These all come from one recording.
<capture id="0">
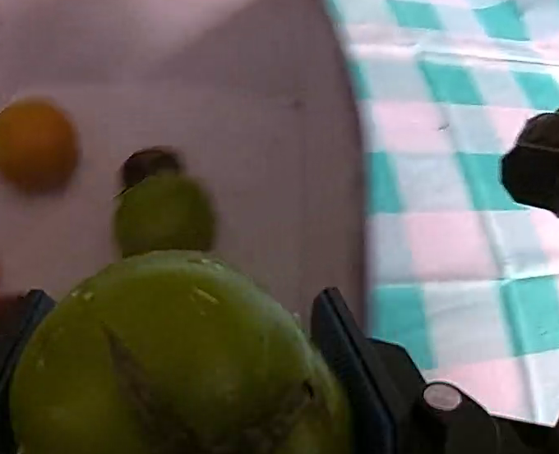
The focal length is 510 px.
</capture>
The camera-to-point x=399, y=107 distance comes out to 41.0 cm.
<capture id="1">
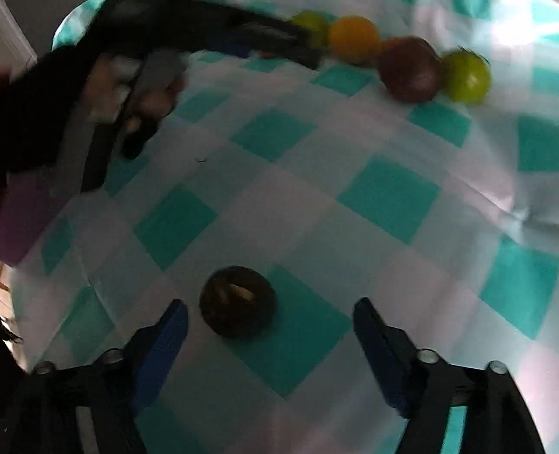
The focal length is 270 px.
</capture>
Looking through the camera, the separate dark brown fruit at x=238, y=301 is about 12.9 cm away.
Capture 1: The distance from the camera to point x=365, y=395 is 11.4 cm.
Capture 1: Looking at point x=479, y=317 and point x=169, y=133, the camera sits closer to point x=479, y=317.
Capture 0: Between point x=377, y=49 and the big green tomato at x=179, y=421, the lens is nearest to the big green tomato at x=179, y=421.
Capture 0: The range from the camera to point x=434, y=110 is 41.4 cm.
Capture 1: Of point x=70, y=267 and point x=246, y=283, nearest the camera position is point x=246, y=283.
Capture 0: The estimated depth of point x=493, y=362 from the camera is 29.7 cm.
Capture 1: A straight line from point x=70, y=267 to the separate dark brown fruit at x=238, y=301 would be 19.1 cm long.
